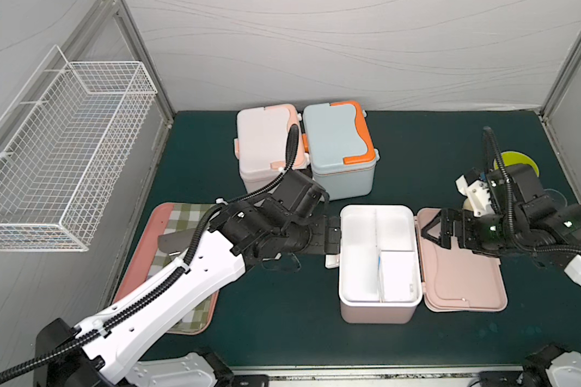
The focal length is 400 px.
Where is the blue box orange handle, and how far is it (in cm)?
(346, 157), 93.3 cm
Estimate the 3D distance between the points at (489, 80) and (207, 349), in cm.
100.5
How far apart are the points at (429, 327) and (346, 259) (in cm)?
23.5
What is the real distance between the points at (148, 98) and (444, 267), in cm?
69.0
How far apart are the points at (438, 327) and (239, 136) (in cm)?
62.9
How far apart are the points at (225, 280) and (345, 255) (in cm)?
36.3
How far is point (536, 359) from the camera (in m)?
0.676
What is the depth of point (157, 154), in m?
1.198
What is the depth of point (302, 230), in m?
0.639
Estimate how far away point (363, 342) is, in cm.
82.6
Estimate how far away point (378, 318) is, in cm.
82.5
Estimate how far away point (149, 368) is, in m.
0.530
